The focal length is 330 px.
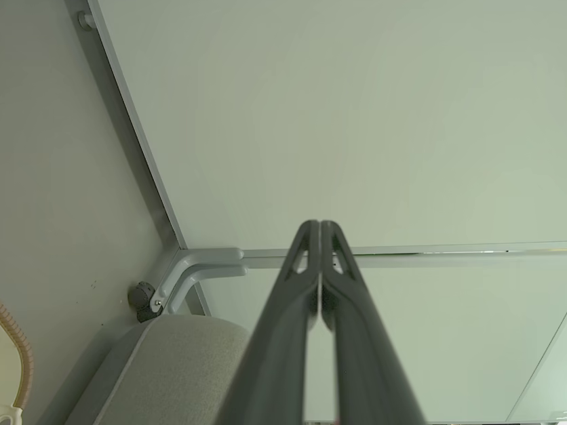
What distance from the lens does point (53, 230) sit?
626mm

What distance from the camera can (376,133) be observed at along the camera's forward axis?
69.7 centimetres

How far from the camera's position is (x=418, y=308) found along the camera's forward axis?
3.288 ft

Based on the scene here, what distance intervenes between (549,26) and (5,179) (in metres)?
0.939

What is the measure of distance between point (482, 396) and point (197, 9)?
159.9 centimetres

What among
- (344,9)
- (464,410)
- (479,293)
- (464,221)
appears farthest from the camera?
(464,410)

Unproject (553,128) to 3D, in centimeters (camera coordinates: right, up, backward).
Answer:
(55.2, 17.3, -63.0)

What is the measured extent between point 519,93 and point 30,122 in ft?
2.915

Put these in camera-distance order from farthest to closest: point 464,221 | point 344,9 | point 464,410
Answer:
point 464,410, point 464,221, point 344,9

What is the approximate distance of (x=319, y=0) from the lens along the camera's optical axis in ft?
1.884

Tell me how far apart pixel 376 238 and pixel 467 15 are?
1.724 ft

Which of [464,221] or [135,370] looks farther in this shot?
[464,221]

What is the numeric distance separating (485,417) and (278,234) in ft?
4.270

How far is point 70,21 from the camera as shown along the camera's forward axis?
2.206ft

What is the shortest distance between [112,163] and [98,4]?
0.322 metres

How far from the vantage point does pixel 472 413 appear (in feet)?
4.399

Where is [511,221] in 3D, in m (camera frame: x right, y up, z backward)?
(0.563, -0.022, -0.776)

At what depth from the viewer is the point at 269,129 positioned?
28.63 inches

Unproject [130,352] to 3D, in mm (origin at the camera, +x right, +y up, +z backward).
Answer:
(-295, -272, -664)

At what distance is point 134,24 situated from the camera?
2.112 feet

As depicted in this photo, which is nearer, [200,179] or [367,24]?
[367,24]

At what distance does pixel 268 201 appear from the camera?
840 millimetres

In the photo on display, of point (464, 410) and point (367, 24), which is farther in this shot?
point (464, 410)
